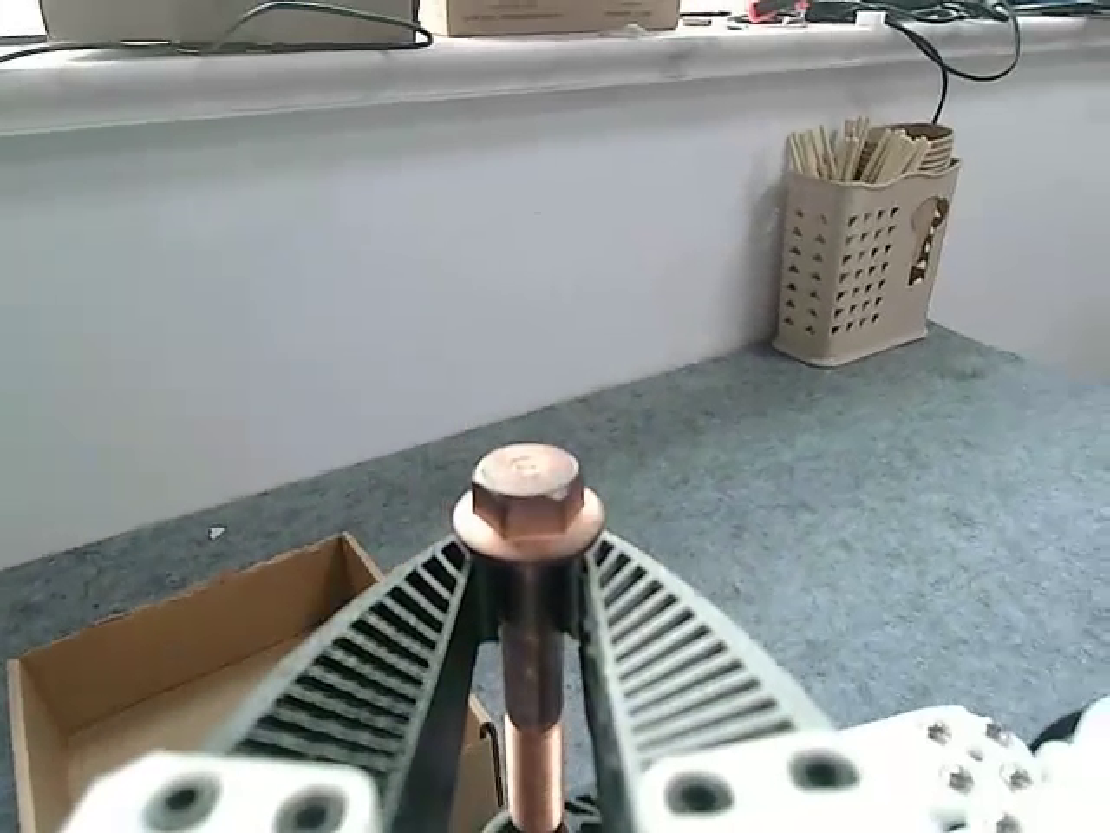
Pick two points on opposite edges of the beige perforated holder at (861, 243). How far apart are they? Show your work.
Physical size ~ 14.9 cm
Opposite edges: (858, 358), (872, 187)
Size in pixels = sqrt((872 - 858)**2 + (358 - 187)**2) = 172 px
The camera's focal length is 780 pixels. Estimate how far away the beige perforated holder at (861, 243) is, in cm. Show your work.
Distance = focal length * physical size / size in pixels = 780 * 14.9 / 172 = 67.6 cm
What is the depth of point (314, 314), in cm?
49.4
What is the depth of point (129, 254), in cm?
42.7
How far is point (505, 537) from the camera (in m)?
0.115
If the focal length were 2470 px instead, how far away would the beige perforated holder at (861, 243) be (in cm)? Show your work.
Distance = focal length * physical size / size in pixels = 2470 * 14.9 / 172 = 214.0 cm
